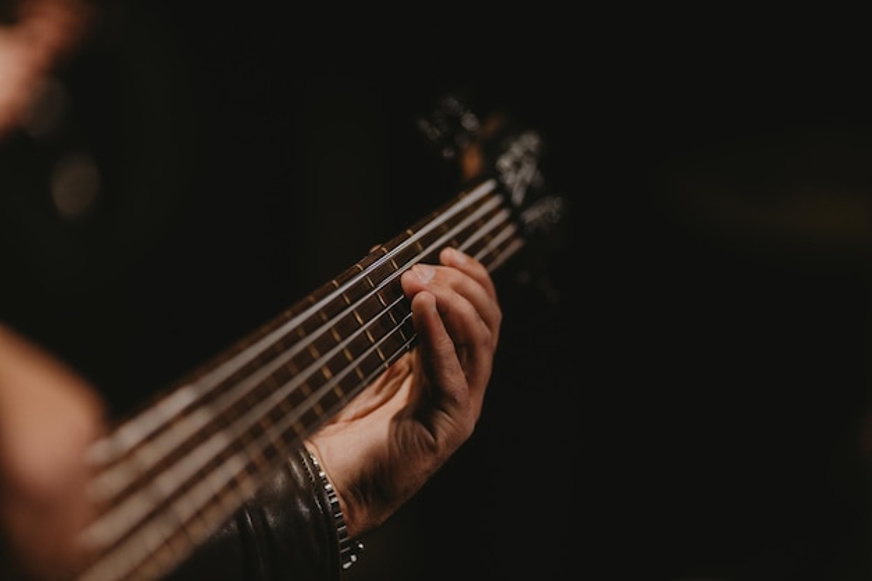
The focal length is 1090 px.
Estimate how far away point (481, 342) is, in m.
0.589
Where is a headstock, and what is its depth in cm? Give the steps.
Position in the image: (509, 169)
Endpoints: (447, 95), (557, 293)
Apparent size = √((557 - 447)² + (293 - 95)²) = 227 px
Physical size ≈ 15.0 cm
Depth = focal length × physical size / apparent size = 1090 × 15.0 / 227 = 72.0 cm
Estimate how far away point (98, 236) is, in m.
0.970
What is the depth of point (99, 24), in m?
0.959
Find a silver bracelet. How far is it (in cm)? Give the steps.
Position in the image: (340, 521)
Endpoints: (309, 452), (353, 563)
Apparent size = √((353 - 309)² + (563 - 452)²) = 119 px
Physical size ≈ 6.5 cm
Depth = focal length × physical size / apparent size = 1090 × 6.5 / 119 = 59.5 cm
